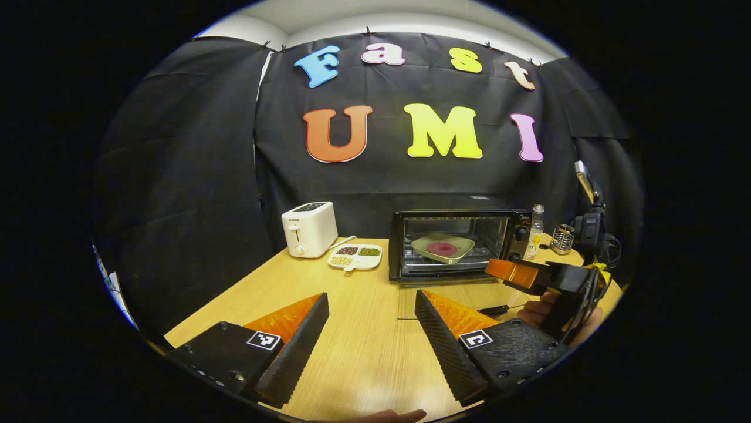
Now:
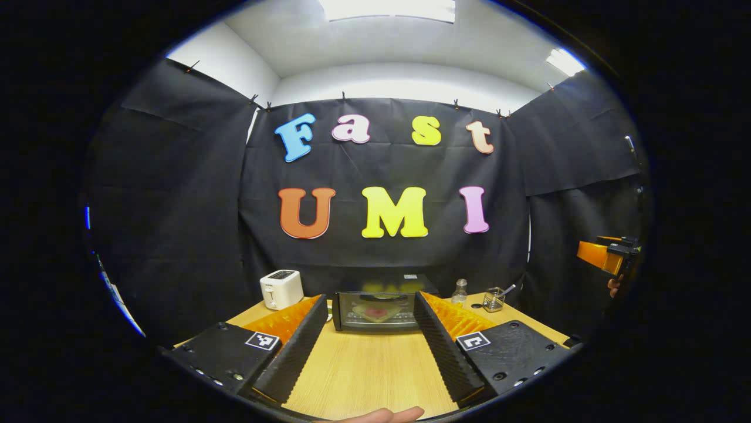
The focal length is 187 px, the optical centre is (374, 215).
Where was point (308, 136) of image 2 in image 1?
[334, 62]
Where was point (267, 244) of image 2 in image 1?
[290, 175]
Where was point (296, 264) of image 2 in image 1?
[328, 195]
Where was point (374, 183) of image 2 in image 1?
[416, 99]
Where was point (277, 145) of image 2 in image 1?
[297, 75]
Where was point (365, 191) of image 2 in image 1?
[407, 108]
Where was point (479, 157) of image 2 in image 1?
[522, 91]
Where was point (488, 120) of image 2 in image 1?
[523, 64]
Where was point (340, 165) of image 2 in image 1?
[374, 85]
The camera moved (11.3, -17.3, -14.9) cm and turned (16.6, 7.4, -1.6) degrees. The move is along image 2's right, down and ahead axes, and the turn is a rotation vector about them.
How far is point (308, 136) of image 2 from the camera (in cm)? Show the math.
Same point in image 1: (334, 62)
Lens distortion: too large to triangulate
Estimated depth: about 102.5 cm
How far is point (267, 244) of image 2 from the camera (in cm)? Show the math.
Same point in image 1: (290, 175)
Lens distortion: too large to triangulate
Estimated depth: about 93.4 cm
